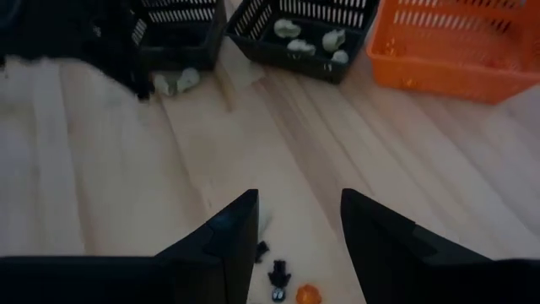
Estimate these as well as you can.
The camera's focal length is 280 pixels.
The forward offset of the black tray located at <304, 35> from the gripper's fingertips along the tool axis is 29.3 centimetres.
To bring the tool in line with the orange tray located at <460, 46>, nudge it right.
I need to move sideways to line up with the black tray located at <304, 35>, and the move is 3.0 centimetres to the right.
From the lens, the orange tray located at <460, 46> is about 31.1 centimetres away.
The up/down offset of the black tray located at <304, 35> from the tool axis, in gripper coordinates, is 7.6 centimetres up.
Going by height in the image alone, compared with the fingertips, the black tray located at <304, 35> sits higher.
